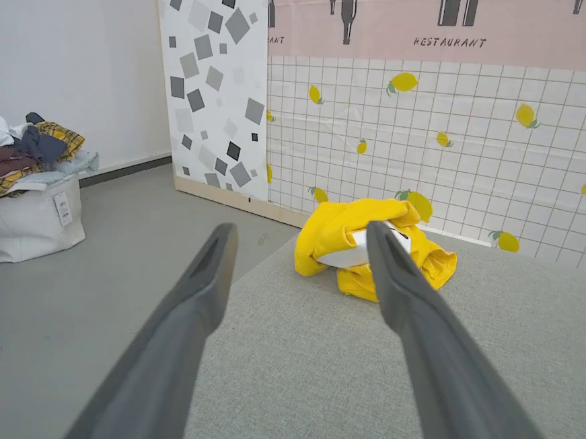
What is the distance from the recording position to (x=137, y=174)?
1865 mm

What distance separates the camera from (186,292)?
8.1 centimetres

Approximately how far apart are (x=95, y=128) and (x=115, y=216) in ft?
1.786

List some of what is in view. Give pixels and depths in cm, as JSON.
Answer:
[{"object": "garment", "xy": [331, 237], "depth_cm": 35.1}]

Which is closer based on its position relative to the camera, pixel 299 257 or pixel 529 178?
pixel 299 257

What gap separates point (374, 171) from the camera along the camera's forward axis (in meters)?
1.048

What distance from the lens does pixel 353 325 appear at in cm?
33.9

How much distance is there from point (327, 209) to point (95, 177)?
5.360 ft

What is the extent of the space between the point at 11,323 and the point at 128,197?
836 mm

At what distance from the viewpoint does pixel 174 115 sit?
1409mm

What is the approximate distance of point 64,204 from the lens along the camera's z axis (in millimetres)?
1107

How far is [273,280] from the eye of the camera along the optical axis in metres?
0.414

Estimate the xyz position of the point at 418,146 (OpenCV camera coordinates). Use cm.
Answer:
(36.3, -21.3, 94.9)

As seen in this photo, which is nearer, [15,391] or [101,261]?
[15,391]

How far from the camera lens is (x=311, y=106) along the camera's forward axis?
1.073 m

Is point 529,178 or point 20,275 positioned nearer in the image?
point 529,178

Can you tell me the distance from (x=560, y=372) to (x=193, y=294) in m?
0.346

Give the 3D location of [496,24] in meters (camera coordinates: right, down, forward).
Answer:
(0.484, -0.465, 0.753)
